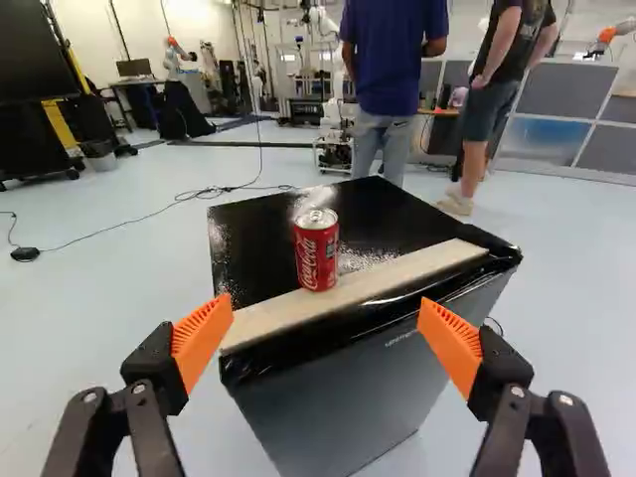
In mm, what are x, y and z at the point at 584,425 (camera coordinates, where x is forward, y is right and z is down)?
(88, 100, 68)

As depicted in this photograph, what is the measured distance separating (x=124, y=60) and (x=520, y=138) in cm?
767.4

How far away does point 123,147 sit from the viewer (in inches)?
141.70

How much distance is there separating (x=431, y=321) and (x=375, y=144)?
6.136 ft

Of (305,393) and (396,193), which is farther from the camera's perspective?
(396,193)

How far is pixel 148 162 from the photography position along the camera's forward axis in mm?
3487

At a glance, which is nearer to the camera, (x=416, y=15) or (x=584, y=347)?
(x=584, y=347)

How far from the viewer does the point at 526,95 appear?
2.626 metres

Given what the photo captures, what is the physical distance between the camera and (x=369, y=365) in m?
0.347

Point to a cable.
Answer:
(149,216)

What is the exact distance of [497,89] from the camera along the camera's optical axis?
1.545 m

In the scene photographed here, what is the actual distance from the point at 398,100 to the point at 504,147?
2277 millimetres

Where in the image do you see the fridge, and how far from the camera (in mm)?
[348,397], 381 mm

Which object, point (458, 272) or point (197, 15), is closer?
point (458, 272)

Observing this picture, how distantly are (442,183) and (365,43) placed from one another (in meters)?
1.826

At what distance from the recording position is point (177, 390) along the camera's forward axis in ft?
0.379

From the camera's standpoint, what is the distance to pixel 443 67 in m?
2.802

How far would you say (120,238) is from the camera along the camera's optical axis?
188.2 cm

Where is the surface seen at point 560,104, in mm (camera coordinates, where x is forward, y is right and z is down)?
(2572, 2612, -1630)
